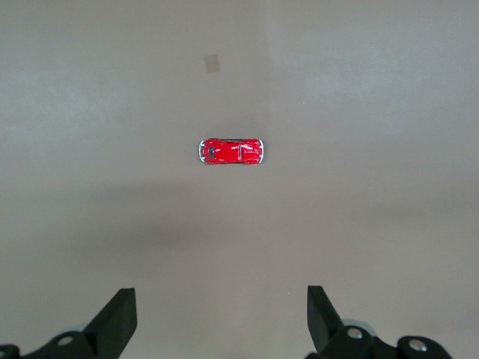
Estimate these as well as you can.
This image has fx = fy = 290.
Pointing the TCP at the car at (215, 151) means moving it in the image up.
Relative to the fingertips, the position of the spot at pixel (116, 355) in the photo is lower.
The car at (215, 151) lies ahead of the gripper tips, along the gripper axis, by 37 cm.
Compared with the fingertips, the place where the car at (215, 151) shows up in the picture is higher.
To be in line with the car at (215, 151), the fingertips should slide 4 cm left.
